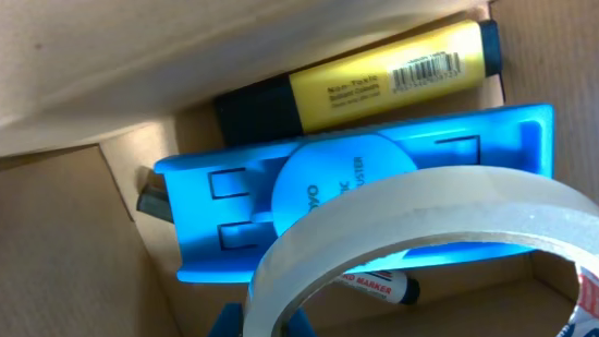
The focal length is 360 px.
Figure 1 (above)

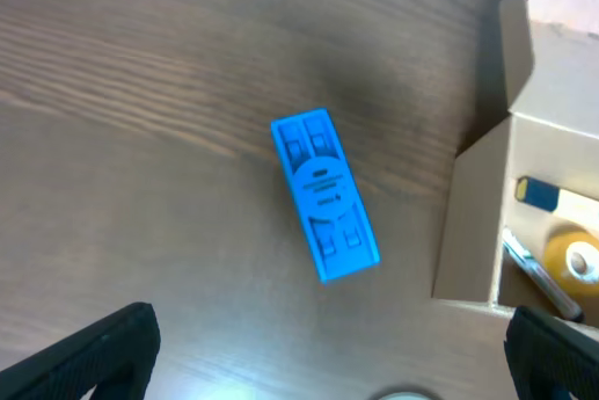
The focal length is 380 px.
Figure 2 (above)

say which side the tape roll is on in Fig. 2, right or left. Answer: right
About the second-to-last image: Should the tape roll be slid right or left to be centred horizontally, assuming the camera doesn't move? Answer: left
